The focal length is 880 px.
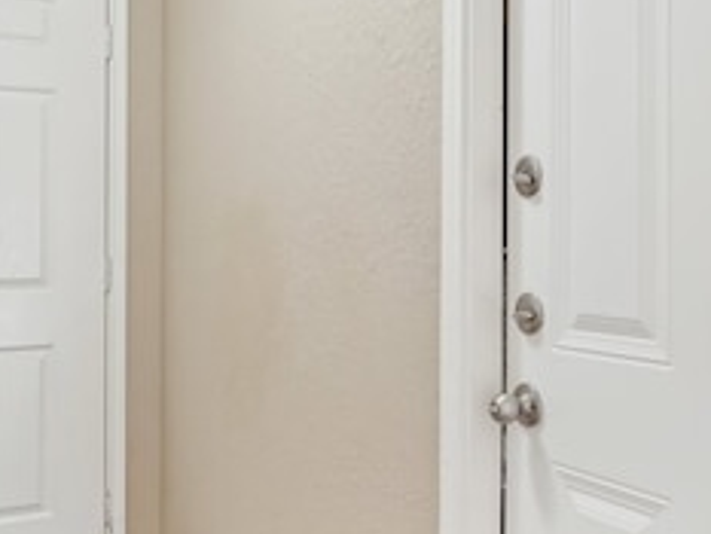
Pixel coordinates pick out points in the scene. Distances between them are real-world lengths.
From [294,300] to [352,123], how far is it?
0.45m

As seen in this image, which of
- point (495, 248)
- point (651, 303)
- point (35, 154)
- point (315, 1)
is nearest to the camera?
point (651, 303)

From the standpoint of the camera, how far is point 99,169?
2804 mm

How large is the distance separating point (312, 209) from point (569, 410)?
2.66 ft

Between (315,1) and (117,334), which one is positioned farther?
(117,334)

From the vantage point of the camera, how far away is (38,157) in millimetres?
2718

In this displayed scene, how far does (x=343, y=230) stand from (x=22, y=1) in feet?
5.07

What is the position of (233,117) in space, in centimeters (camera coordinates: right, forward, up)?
(-32, 231, 40)

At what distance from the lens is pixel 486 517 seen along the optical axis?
53.9 inches

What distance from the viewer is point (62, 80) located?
2.74 m

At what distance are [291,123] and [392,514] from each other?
0.88 metres

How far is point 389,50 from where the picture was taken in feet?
5.20

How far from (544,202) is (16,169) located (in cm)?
193

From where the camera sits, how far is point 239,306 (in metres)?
2.27

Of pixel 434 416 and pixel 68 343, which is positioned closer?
pixel 434 416

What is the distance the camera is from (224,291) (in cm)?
238

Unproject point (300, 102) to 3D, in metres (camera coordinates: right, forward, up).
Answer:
(-0.12, 1.93, 0.36)

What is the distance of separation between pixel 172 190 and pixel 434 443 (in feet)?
5.25

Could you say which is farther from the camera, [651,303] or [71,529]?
[71,529]

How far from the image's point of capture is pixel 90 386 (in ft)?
9.27

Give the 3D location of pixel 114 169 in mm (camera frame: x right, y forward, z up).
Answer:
(-772, 2822, 316)

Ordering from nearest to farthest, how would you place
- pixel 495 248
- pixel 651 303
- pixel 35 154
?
pixel 651 303
pixel 495 248
pixel 35 154

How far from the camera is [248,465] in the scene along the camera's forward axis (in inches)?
87.7
